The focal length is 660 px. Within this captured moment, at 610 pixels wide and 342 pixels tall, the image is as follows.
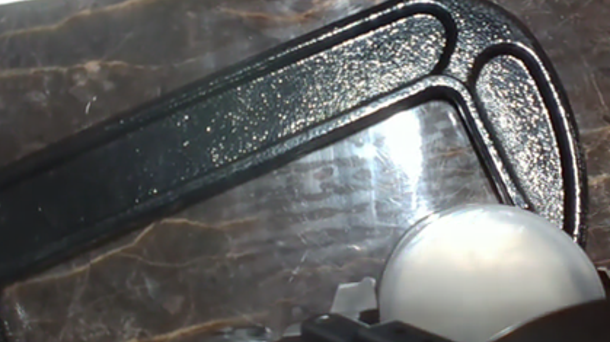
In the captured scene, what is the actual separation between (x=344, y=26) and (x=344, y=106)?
0.114ft

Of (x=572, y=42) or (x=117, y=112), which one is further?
(x=117, y=112)

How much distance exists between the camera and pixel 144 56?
301 mm

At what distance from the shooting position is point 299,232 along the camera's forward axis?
11.34 inches

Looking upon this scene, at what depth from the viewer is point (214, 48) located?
29.7 cm

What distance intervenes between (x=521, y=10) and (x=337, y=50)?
8.4cm

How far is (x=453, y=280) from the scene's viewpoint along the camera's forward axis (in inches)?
7.91

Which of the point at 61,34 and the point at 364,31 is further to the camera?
the point at 61,34

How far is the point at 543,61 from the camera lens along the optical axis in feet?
0.870

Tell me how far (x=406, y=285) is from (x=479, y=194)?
9.2 centimetres

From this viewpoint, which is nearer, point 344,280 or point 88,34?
point 344,280

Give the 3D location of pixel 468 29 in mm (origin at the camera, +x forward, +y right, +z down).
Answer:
(270, 68, -59)

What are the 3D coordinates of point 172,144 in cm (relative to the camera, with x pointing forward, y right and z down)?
(28.7, -5.6, -1.1)

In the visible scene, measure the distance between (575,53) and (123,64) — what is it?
7.88 inches

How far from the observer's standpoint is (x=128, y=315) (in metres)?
0.295

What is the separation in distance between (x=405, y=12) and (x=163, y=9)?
109mm

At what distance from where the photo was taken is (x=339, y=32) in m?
0.280

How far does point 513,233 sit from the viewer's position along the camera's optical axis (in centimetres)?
20.0

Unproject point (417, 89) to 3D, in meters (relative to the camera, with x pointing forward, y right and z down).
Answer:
(0.271, 0.047, -0.034)

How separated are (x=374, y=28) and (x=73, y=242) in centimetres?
15.6

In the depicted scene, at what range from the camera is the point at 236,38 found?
11.66 inches
